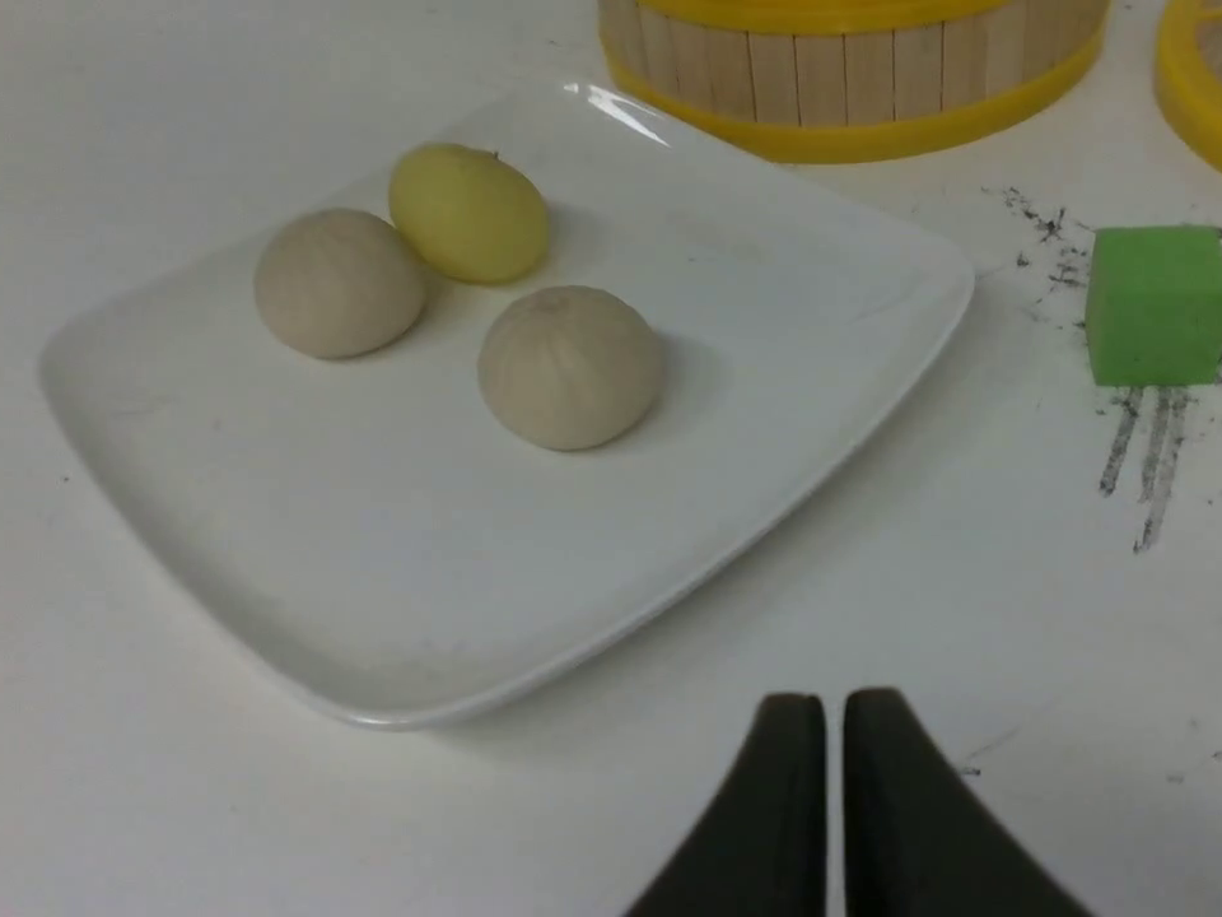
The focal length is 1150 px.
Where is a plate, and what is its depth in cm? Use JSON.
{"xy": [420, 558], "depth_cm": 31.8}
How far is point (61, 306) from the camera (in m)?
0.420
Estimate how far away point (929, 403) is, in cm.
35.2
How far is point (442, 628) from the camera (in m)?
0.300
